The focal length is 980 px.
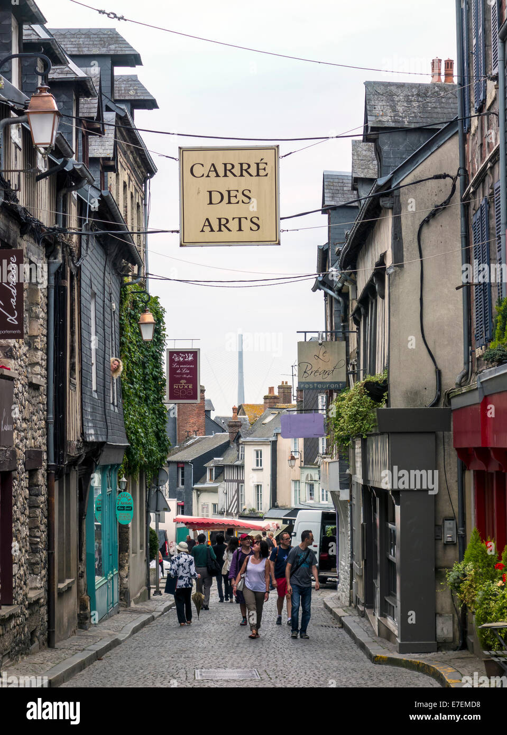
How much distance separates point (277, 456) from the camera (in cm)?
6059

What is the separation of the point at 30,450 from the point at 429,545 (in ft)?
18.0

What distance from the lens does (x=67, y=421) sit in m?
15.2

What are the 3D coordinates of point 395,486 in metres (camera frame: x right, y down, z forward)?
(1.92, 1.61, 13.22)

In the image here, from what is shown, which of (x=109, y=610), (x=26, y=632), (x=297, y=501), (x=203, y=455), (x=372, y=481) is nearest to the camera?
(x=26, y=632)

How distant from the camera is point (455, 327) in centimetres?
1380

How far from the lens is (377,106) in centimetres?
1568

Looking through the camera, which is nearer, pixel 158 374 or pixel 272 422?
pixel 158 374

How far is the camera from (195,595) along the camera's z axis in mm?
19625

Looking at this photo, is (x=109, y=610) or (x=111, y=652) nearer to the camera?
(x=111, y=652)

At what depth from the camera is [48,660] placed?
12.3 metres

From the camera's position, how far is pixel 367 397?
1526 centimetres

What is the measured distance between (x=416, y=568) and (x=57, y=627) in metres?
5.39

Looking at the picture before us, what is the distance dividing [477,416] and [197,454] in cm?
6098

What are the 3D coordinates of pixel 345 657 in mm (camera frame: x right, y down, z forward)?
(1269, 3999, 13500)

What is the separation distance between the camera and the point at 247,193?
11.4 meters

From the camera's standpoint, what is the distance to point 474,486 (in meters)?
12.9

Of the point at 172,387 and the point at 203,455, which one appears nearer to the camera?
the point at 172,387

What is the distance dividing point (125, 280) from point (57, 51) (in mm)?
8570

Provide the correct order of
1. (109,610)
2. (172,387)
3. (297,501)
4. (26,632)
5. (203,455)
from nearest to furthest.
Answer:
(26,632) < (109,610) < (172,387) < (297,501) < (203,455)

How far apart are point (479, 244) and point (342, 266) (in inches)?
300

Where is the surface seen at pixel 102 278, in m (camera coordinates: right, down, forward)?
(-2.99, -1.75, 19.33)
